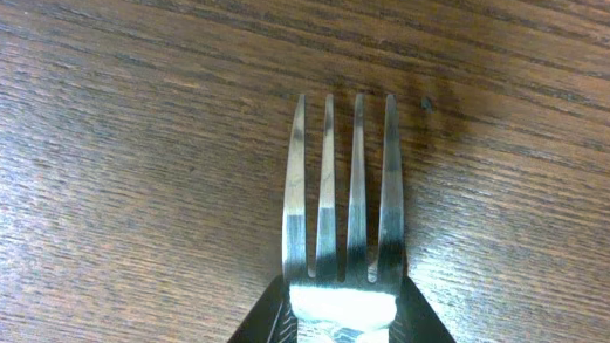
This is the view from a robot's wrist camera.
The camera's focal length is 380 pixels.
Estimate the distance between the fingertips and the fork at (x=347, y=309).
I'd put it at 0.2 inches.

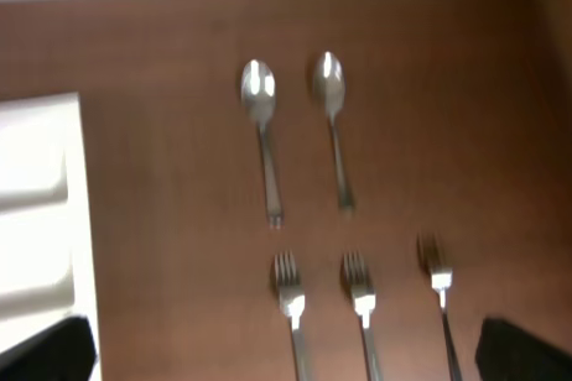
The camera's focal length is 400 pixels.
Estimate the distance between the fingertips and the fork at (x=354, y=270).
I'd put it at 14.4 inches.

